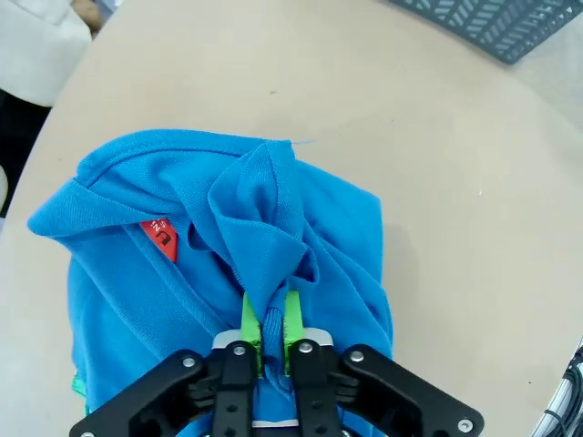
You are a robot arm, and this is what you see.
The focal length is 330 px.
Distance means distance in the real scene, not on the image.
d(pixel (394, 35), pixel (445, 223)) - 17 cm
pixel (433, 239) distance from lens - 24 cm
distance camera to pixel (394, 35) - 25 cm
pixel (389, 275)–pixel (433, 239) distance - 4 cm
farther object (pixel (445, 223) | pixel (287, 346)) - pixel (445, 223)
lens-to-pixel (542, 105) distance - 25 cm
